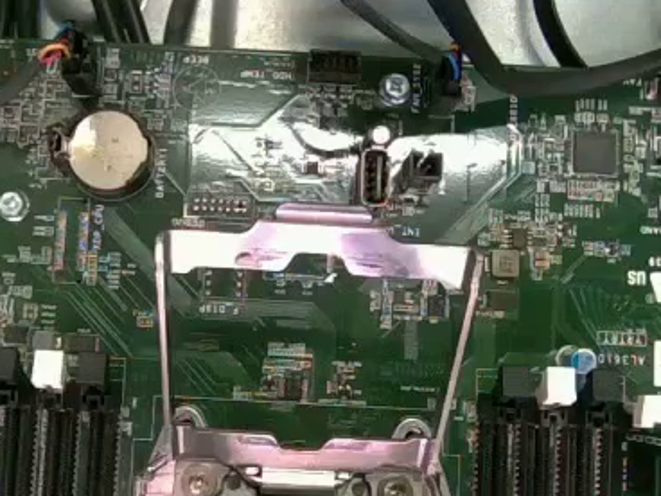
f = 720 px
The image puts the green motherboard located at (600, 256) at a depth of 18.6 cm.
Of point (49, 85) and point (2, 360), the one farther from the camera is point (49, 85).
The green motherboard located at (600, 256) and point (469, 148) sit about 4.3 cm from each other.
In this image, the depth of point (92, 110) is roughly 17.6 cm.
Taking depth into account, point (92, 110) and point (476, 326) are 10.9 cm apart.
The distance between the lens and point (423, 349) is 17.8 cm.
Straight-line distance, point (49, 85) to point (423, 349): 11.6 cm.
